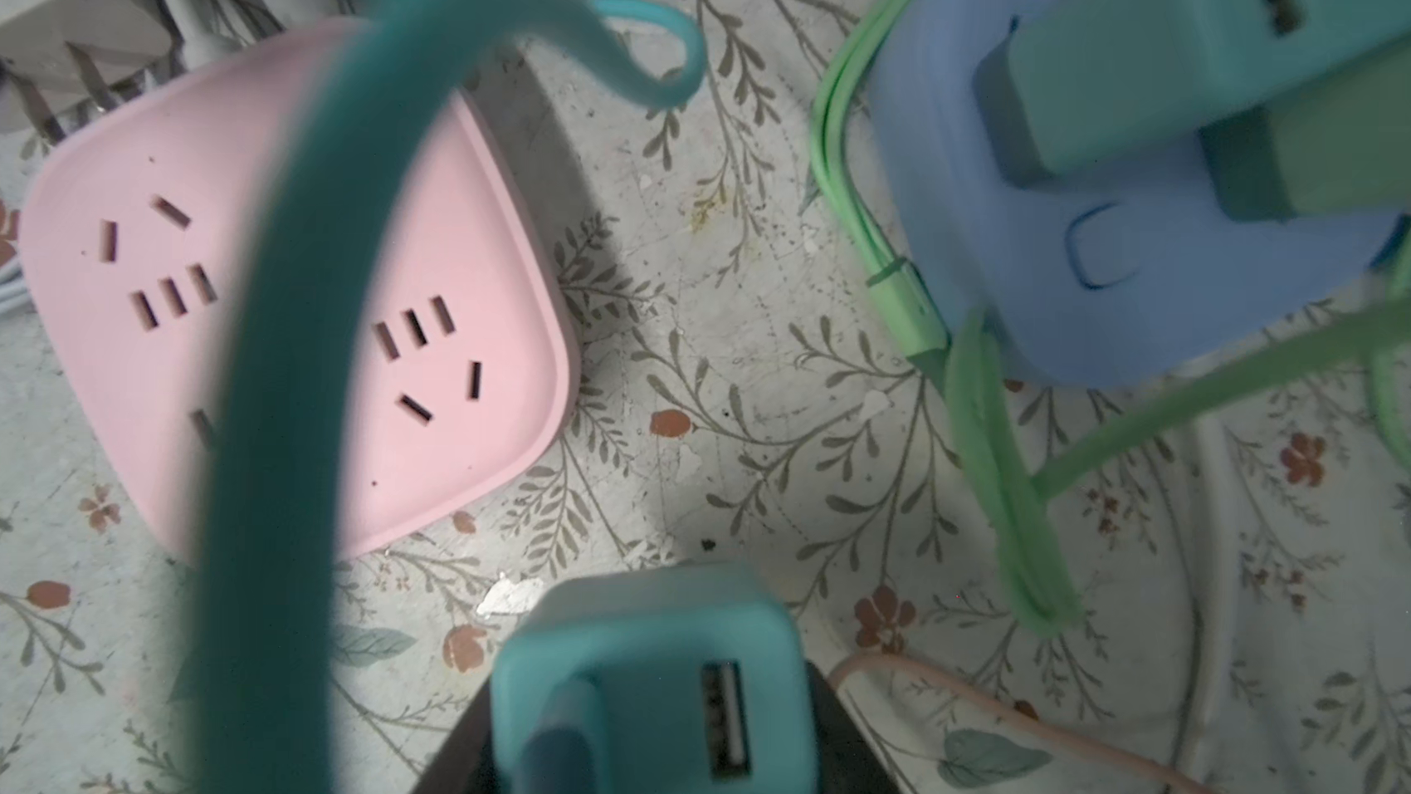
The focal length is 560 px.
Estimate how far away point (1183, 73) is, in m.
0.075
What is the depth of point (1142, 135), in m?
0.085
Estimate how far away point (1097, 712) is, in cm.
16.1
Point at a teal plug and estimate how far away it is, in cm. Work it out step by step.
Location: (651, 712)
Edge pixels: (493, 741), (809, 696)
Apparent size = √((809 - 493)² + (741 - 696)²) = 319 px
Physical size ≈ 3.9 cm
Distance from the camera = focal length × physical size / apparent size = 560 × 3.9 / 319 = 6.8 cm
